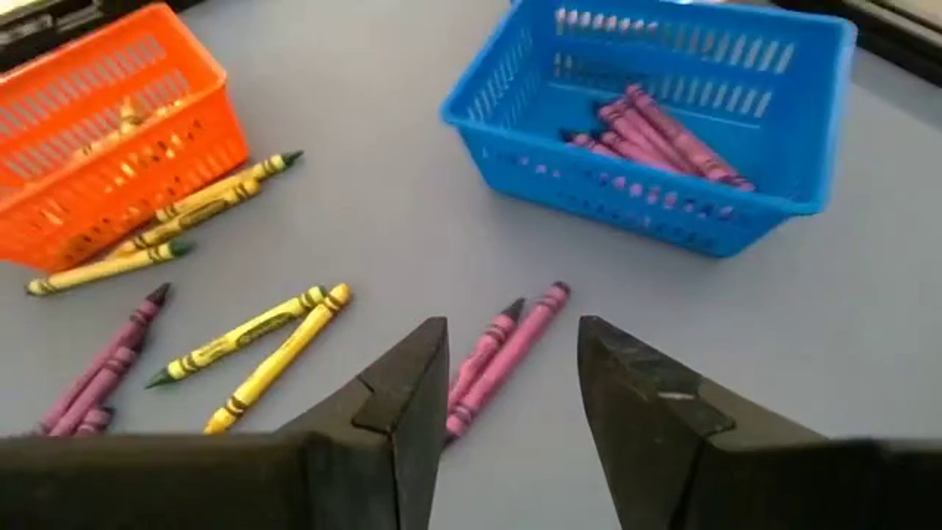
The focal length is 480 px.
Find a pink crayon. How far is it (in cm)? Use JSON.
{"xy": [133, 331], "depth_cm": 23.4}
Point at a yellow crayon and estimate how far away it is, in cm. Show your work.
Pixel: (292, 308)
Opposite edges: (147, 385), (325, 291)
Size in the image = sqrt((325 - 147)**2 + (385 - 291)**2) = 201 px
Physical size ~ 9.2 cm
Distance from the camera = focal length * physical size / size in the image = 480 * 9.2 / 201 = 22.0 cm
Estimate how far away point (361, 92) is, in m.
0.317
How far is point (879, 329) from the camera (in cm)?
19.3
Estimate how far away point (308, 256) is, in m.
0.252
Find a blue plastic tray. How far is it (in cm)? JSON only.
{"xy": [741, 66], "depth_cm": 23.7}
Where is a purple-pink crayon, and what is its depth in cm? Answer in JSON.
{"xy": [532, 329], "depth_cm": 20.6}
